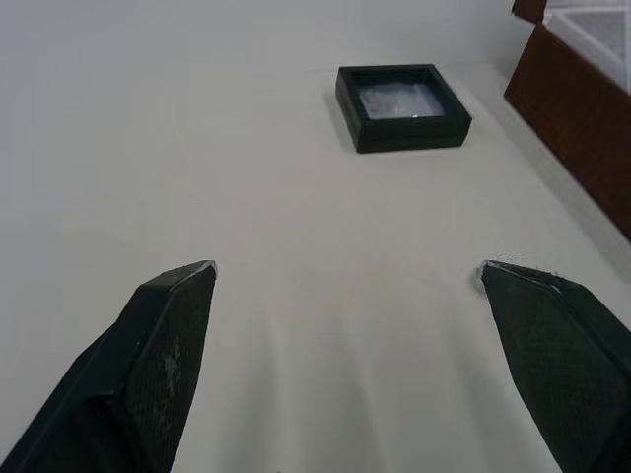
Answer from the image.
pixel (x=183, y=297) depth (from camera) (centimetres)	7.9
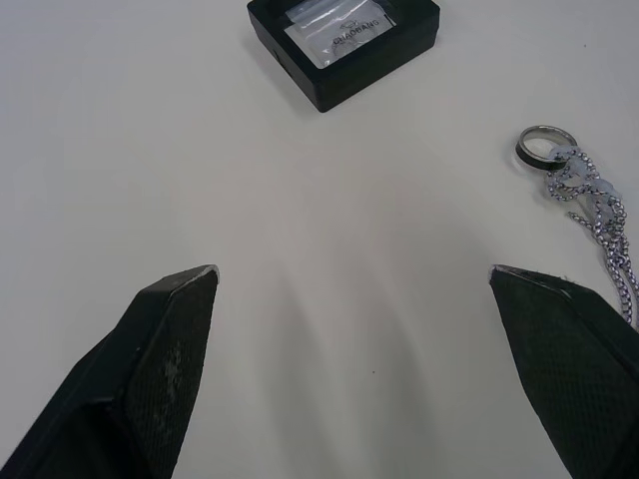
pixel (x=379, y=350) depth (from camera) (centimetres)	14.5
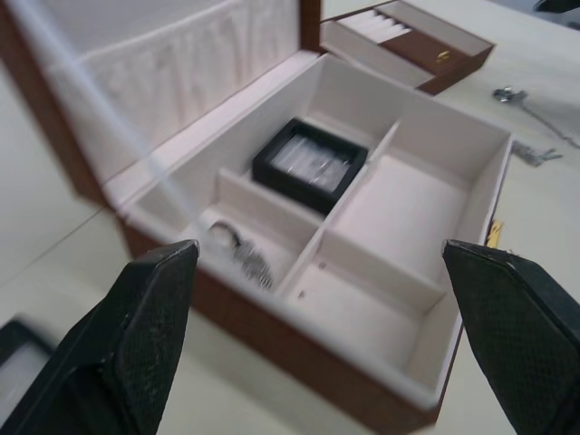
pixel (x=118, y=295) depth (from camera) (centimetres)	6.7
